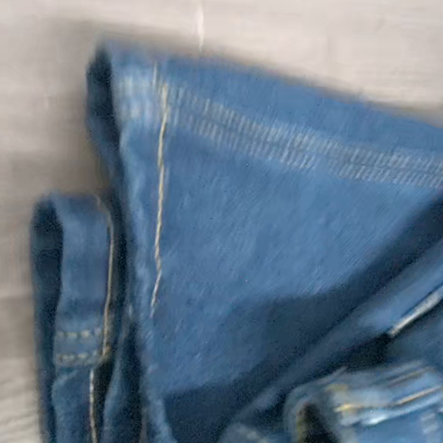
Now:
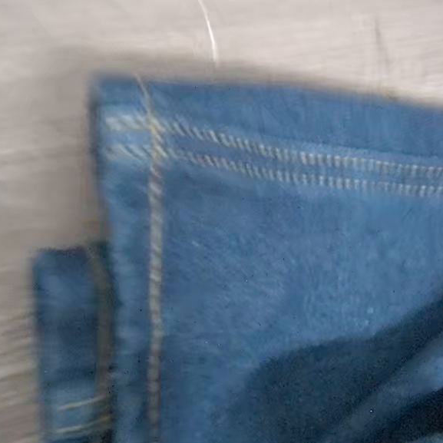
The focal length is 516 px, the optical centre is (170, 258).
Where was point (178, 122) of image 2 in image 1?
[181, 90]
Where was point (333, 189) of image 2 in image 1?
[295, 165]
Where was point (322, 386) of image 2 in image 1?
[279, 330]
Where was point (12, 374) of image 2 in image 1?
[11, 296]
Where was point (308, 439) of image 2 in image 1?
[266, 374]
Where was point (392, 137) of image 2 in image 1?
[341, 130]
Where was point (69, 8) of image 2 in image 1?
out of view
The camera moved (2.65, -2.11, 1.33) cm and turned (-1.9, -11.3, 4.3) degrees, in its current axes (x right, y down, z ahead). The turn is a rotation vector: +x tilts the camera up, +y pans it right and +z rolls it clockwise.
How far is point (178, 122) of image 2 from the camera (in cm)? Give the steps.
Same point in image 1: (181, 90)
Lens distortion: small, but non-square pixels can throw off triangulation
Estimated depth ≈ 14.2 cm
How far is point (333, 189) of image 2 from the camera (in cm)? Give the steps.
Same point in image 1: (295, 165)
Lens distortion: small, but non-square pixels can throw off triangulation
Estimated depth ≈ 15.2 cm
